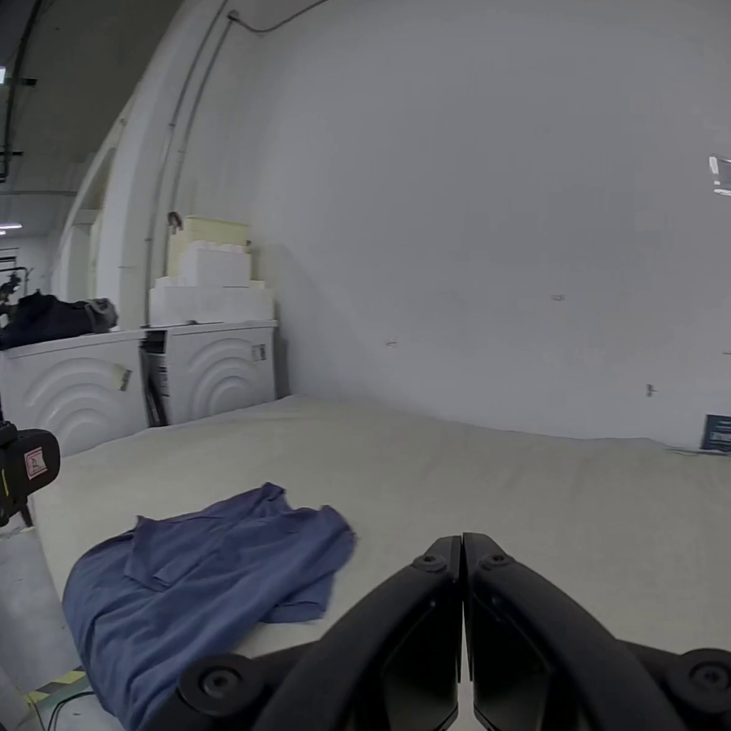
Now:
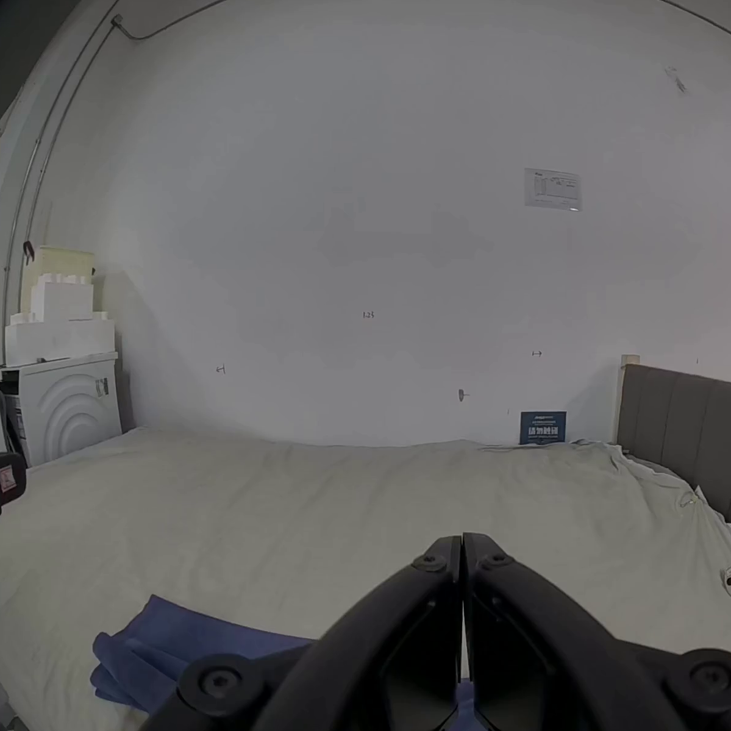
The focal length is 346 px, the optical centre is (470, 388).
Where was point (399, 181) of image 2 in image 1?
[587, 161]
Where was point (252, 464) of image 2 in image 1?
[429, 442]
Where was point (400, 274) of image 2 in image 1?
[593, 258]
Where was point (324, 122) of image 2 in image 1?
[497, 99]
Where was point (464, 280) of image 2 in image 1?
[659, 269]
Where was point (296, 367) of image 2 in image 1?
[477, 347]
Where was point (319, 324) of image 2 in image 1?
[504, 304]
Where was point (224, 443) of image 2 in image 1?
[393, 418]
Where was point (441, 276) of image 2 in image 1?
[636, 262]
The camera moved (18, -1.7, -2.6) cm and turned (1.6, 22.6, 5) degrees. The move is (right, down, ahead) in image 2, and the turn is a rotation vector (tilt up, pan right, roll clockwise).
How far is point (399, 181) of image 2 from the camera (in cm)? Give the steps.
In image 1: (587, 161)
Lens distortion: too large to triangulate
Depth ~ 110.9 cm
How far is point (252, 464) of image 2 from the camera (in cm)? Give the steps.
In image 1: (429, 442)
Lens distortion: too large to triangulate
Depth ~ 88.9 cm
